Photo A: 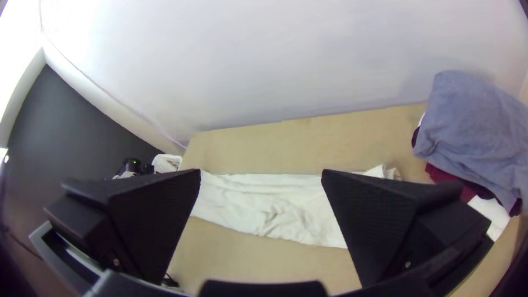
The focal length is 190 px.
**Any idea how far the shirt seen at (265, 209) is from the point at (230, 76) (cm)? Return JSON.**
{"value_cm": 39.2}

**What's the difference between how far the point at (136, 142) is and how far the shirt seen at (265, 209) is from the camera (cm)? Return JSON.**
{"value_cm": 99.1}

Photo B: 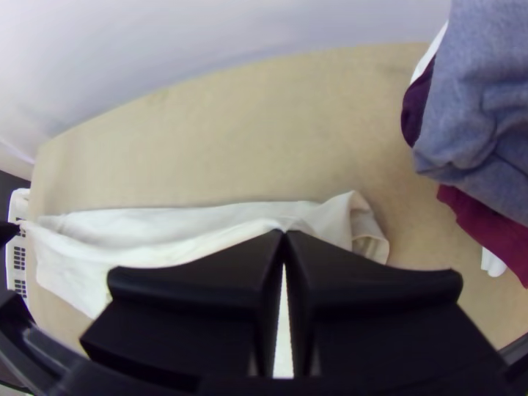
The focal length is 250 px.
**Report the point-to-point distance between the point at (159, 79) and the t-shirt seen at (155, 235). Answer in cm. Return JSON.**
{"value_cm": 26.7}

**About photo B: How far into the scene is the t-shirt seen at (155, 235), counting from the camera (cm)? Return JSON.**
{"value_cm": 27.2}

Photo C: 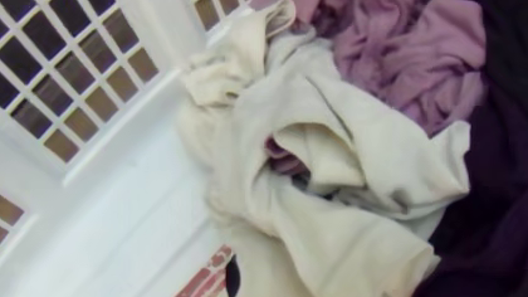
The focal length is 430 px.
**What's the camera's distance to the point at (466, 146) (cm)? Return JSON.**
{"value_cm": 17.1}

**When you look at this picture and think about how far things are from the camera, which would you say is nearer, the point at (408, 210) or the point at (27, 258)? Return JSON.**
{"value": "point at (408, 210)"}

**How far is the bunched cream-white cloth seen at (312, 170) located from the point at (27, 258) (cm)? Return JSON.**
{"value_cm": 25.7}

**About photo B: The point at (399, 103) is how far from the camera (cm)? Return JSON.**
{"value_cm": 20.0}

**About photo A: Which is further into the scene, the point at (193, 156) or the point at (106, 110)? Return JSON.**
{"value": "point at (106, 110)"}

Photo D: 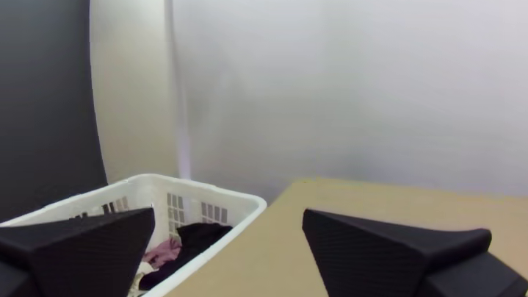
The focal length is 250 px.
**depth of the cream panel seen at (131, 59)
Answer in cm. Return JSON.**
{"value_cm": 82.7}

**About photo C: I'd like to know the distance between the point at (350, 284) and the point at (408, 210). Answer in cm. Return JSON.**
{"value_cm": 4.3}

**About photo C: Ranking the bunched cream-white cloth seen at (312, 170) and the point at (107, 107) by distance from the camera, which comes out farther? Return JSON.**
{"value": "point at (107, 107)"}

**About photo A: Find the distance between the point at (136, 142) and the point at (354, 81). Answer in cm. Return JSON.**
{"value_cm": 175.1}

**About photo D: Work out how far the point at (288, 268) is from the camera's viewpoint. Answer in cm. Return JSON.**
{"value_cm": 29.0}

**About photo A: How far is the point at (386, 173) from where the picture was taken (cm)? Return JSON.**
{"value_cm": 32.7}

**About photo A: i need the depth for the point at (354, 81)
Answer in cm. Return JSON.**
{"value_cm": 44.2}

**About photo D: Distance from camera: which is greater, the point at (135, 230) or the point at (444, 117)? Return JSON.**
{"value": "point at (444, 117)"}

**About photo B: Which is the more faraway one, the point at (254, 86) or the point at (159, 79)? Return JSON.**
{"value": "point at (159, 79)"}

